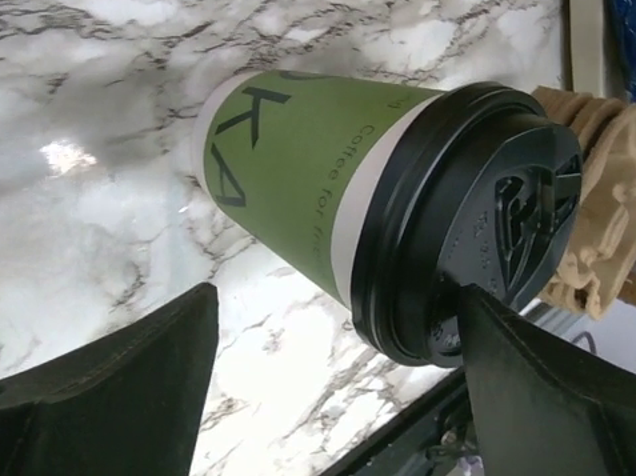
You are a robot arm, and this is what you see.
z offset pixel <171, 54> from pixel <76, 411>: 4.4 inches
depth reading for pixel <631, 358>: 29.1 inches
larger camera distance pixel <523, 407> or pixel <464, 22>: pixel <464, 22>
d(pixel <580, 408>, pixel <464, 22>): 11.0 inches
viewer distance to pixel <580, 408>: 2.6 inches
depth to pixel <635, 248>: 16.0 inches
